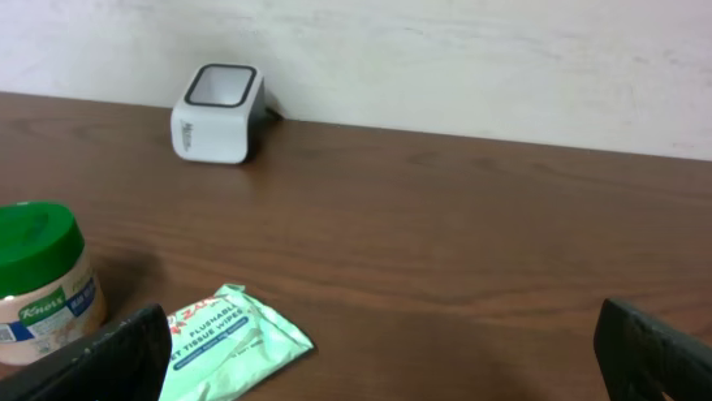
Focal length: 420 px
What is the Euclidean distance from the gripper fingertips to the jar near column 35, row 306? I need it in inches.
About 9 in from the jar near column 35, row 306.
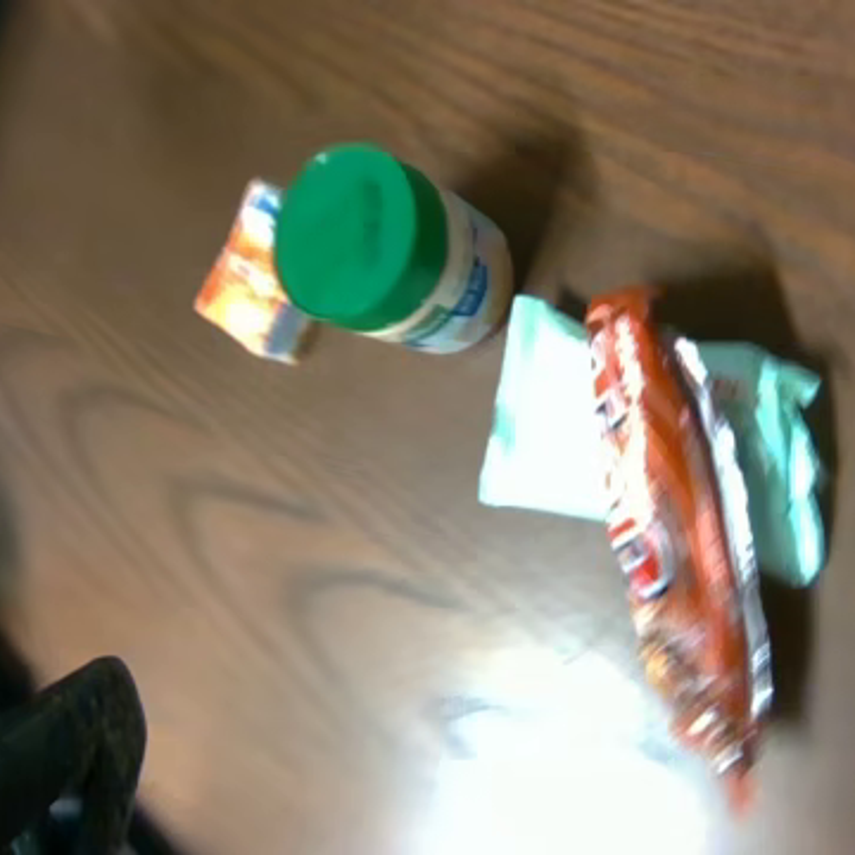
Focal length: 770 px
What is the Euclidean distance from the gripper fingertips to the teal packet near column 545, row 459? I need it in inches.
About 8 in from the teal packet near column 545, row 459.
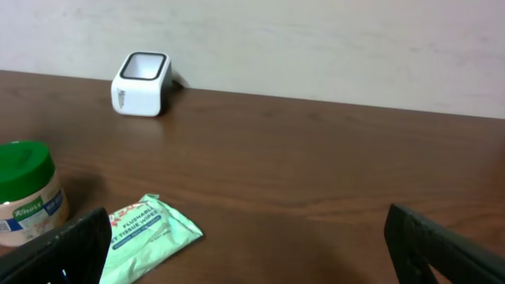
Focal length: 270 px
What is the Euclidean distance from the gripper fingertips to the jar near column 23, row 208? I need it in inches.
About 9 in from the jar near column 23, row 208.
